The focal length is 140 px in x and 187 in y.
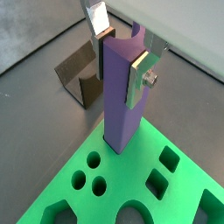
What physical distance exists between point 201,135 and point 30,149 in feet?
1.194

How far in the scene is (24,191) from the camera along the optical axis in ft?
0.796

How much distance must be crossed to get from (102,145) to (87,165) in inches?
1.33

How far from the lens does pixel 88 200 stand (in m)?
0.192

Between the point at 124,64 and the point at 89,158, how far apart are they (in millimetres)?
150

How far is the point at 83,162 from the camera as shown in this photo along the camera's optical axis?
8.51 inches

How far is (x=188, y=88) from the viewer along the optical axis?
1.162 ft

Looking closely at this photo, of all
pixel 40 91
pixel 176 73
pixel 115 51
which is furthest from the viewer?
pixel 176 73

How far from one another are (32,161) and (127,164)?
188 mm

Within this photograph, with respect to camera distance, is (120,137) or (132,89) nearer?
(132,89)

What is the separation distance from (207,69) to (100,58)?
1.227 ft

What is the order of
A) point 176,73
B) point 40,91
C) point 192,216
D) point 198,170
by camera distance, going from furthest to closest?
point 176,73 → point 40,91 → point 198,170 → point 192,216

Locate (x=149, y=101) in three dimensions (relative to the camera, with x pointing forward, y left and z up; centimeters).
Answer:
(33.5, -9.7, 2.0)

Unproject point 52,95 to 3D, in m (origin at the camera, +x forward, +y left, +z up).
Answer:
(0.341, 0.143, 0.034)

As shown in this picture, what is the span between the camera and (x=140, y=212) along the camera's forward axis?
8.67 inches

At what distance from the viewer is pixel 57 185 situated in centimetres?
20.1

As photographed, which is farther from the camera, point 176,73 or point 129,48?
point 176,73

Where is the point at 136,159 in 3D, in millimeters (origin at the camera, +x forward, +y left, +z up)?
(219, -43, -56)

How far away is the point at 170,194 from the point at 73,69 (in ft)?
0.979

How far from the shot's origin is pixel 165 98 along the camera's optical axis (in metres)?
0.339

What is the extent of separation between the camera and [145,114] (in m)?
0.318

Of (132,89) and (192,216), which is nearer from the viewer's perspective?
(132,89)

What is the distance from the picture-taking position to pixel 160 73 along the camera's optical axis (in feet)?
1.241
